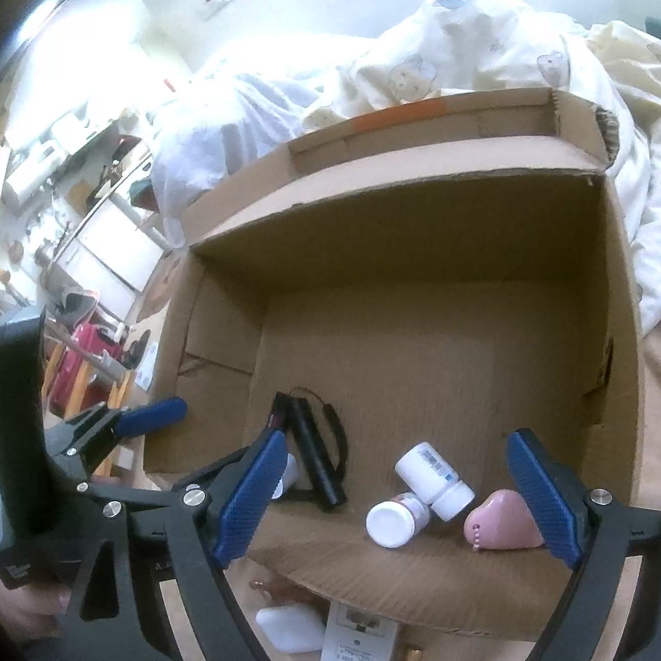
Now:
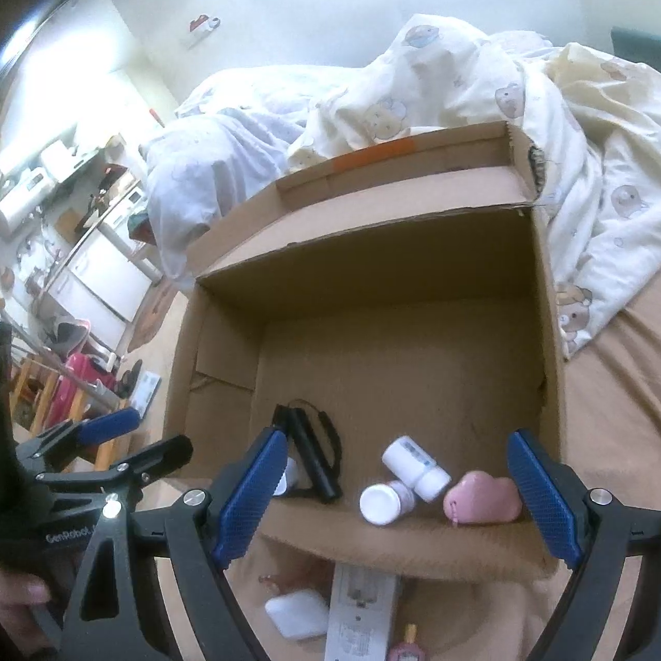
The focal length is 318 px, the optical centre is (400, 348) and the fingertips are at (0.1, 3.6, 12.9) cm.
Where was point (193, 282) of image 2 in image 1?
[187, 250]
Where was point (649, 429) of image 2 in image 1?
out of view
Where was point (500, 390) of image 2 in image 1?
[538, 394]
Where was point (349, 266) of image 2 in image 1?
[369, 233]
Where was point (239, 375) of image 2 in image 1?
[237, 356]
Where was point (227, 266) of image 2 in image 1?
[225, 231]
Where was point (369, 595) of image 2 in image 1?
[372, 618]
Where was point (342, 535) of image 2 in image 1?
[343, 558]
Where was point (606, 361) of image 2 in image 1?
[653, 367]
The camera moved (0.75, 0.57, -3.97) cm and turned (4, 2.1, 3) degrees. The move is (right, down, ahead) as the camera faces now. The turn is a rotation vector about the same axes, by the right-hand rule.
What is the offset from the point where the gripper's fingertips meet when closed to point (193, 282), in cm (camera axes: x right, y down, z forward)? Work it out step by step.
Same point in image 1: (187, 250)
Lens distortion: too large to triangulate
Depth by eye ≈ 24.1 cm
Right of the camera ≈ -18.8 cm
Down from the camera ≈ -6.0 cm
Offset = (right, down, depth) − fingertips = (-18.8, -6.0, 24.1) − (0.1, 3.6, 12.9) = (-18.9, -9.6, 11.2) cm
Between the fingers? no
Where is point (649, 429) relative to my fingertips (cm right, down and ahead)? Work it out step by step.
Same point in image 1: out of view, so can't triangulate
Depth by eye ≈ 17.7 cm
Right of the camera ≈ 18.5 cm
Down from the camera ≈ 6.0 cm
Offset = (right, down, depth) − fingertips = (18.5, 6.0, 17.7) − (0.1, 3.6, 12.9) = (18.4, 2.4, 4.8) cm
Between the fingers? no
